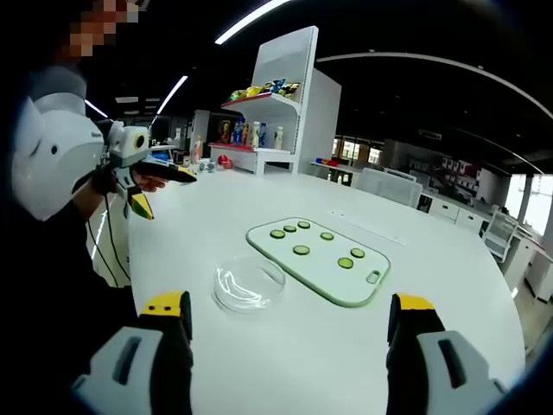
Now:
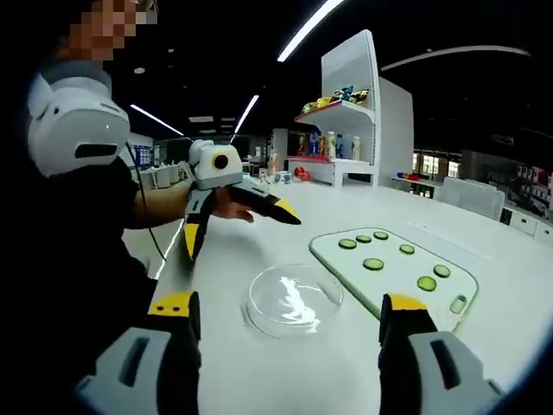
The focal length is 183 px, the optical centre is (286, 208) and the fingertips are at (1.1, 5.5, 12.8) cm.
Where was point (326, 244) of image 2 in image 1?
[259, 235]
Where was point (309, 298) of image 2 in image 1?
[258, 281]
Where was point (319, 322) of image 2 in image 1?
[269, 300]
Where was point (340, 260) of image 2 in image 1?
[273, 248]
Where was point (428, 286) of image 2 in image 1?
[346, 265]
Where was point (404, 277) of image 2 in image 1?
[327, 259]
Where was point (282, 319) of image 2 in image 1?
[244, 300]
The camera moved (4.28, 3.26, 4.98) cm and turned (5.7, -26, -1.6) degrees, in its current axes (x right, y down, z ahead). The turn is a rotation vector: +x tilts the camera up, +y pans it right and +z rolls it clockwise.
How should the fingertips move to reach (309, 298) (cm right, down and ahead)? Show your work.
Match in image 1: (258, 281)
Lens distortion: too large to triangulate
Depth ≈ 19.2 cm
Right of the camera ≈ 2.7 cm
Down from the camera ≈ 10.4 cm
From the fingertips = (right, down, depth) − fingertips = (2.7, 10.4, 19.2) − (1.1, 5.5, 12.8) = (1.6, 4.9, 6.4) cm
Between the fingers? no
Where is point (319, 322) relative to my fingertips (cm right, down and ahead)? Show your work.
Match in image 1: (269, 300)
Lens distortion: too large to triangulate
Depth ≈ 15.5 cm
Right of the camera ≈ 3.3 cm
Down from the camera ≈ 11.5 cm
From the fingertips = (right, down, depth) − fingertips = (3.3, 11.5, 15.5) − (1.1, 5.5, 12.8) = (2.2, 6.0, 2.7) cm
Between the fingers? no
